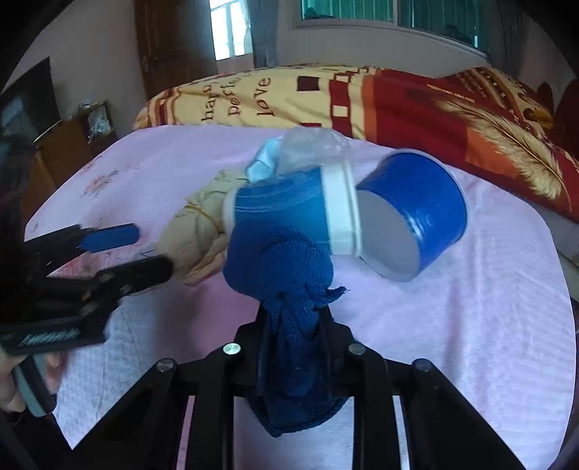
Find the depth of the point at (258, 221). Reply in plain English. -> About 4.8 inches from the camera.
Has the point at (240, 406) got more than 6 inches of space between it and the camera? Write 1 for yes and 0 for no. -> 0
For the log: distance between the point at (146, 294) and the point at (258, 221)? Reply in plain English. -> My estimate is 4.7 inches.
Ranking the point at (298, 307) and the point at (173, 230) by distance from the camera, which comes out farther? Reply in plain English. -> The more distant is the point at (173, 230).
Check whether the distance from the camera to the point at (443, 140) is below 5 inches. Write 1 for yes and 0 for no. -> 0
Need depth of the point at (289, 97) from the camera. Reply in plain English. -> Looks like 13.9 inches.
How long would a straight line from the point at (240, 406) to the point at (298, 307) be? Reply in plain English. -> The distance is about 2.8 inches.
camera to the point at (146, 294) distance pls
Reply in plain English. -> Estimated at 6.0 inches.
